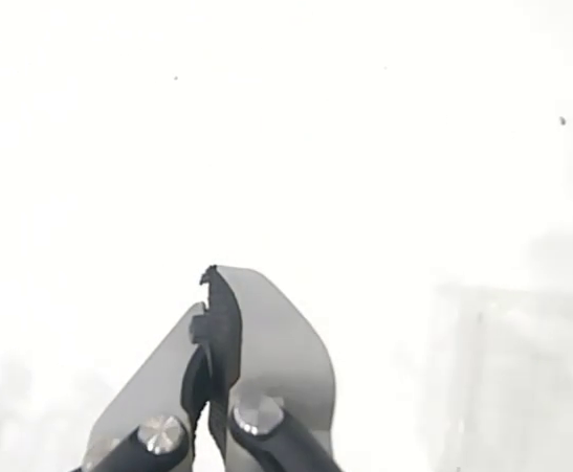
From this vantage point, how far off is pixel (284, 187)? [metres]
Looks like 0.300 metres.
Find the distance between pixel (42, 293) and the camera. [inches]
Roughly 15.0 inches from the viewpoint.
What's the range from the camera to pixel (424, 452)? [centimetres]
It's about 23.2 centimetres away.
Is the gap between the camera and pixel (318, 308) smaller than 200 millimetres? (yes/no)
no
